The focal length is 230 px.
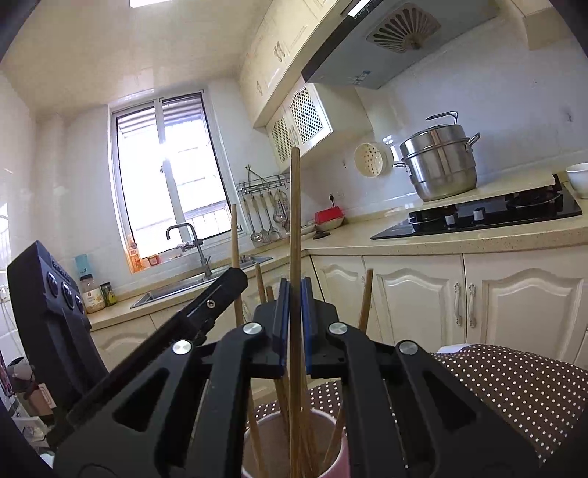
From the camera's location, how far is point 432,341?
0.581 meters

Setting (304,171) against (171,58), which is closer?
(171,58)

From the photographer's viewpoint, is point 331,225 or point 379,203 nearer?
point 379,203

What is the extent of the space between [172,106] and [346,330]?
2.094 metres

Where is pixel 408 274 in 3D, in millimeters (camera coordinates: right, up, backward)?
(350, -145, -627)

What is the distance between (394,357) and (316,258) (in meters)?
1.053

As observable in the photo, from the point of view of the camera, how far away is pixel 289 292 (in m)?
0.111

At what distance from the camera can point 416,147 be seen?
664mm

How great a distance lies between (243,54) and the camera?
54.28 inches

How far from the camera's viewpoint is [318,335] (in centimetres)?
7.9

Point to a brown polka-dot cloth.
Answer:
(514,386)

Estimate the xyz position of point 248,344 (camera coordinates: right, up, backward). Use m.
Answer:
(-0.016, -0.041, -0.071)

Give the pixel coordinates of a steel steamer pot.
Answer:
(438,165)

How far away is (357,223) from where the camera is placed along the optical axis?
1.511 metres

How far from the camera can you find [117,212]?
3.944 feet

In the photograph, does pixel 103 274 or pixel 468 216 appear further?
pixel 103 274

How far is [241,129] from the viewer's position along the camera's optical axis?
164.8 cm

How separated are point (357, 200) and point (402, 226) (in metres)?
0.732

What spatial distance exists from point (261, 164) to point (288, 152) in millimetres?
254

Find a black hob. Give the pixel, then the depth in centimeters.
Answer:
(477,216), 46.4 centimeters
